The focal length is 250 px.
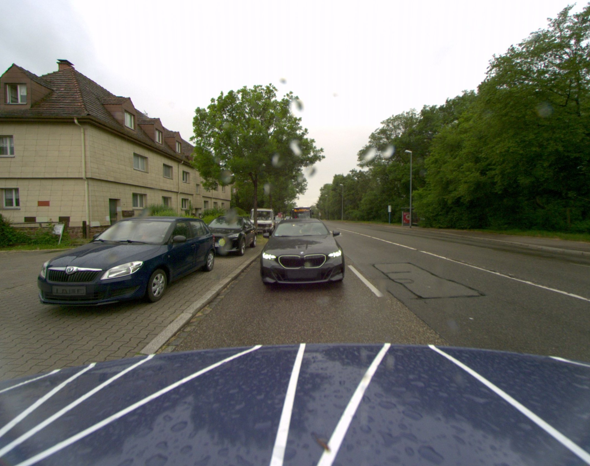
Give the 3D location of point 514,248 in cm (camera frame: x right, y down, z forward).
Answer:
(1105, 76, 1226)

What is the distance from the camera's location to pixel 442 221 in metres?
29.2

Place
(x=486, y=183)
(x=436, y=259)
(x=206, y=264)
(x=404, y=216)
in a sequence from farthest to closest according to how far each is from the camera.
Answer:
(x=404, y=216)
(x=486, y=183)
(x=436, y=259)
(x=206, y=264)

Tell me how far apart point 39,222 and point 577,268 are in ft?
74.1

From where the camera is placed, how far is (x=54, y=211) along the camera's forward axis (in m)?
13.3

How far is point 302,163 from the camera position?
14876mm

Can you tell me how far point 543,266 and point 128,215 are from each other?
797 inches

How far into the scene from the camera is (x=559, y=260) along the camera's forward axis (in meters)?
8.78

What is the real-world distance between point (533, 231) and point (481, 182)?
590 cm

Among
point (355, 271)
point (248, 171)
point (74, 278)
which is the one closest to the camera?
point (74, 278)

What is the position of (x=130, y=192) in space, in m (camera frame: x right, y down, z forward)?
(-10.60, -2.64, 16.42)

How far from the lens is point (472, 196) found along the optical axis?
20957 mm

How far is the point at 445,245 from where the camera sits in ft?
42.0

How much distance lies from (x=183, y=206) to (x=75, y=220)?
42.3ft

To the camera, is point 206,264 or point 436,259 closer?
point 206,264

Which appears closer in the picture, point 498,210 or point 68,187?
point 68,187

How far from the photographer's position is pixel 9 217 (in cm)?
1334

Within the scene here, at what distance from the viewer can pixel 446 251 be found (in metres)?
10.8

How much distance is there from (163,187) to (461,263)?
810 inches

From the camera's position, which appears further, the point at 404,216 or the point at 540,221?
the point at 404,216

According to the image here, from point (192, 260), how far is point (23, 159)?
1405cm

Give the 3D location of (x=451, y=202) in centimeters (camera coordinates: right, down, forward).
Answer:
(1601, -318, 2489)

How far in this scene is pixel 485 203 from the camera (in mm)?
22454
